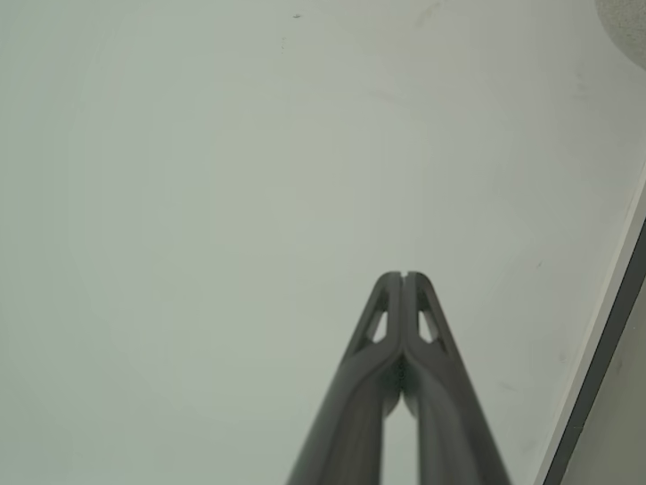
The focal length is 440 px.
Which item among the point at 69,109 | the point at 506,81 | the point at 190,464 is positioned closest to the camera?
the point at 506,81

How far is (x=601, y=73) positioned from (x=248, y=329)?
684 millimetres

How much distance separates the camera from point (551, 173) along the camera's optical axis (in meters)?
0.606

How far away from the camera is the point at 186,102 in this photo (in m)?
0.629

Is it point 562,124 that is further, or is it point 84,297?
point 84,297

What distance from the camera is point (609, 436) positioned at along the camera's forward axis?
2.416 ft

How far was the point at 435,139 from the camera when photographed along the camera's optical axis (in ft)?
1.989

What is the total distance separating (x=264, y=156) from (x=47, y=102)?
28.7 cm

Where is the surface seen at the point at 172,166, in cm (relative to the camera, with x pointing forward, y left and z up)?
(67.3, 21.0, 10.8)

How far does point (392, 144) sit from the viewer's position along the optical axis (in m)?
0.618

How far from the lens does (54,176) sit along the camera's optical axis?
0.699 m

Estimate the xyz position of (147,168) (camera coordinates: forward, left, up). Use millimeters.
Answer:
(678, 245, 104)

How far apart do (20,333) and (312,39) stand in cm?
70.2

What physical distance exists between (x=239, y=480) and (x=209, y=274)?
0.530 m

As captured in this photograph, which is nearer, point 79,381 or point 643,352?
point 643,352

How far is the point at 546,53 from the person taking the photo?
0.537 metres

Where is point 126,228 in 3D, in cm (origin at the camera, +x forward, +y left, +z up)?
(72.6, 29.2, 2.0)

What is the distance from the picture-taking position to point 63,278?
2.550ft

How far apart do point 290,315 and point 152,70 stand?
413 millimetres

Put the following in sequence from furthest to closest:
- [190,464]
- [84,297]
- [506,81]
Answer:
[190,464], [84,297], [506,81]

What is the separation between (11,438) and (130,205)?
2.045 feet

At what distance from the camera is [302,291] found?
747 millimetres

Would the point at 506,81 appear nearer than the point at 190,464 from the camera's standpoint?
Yes
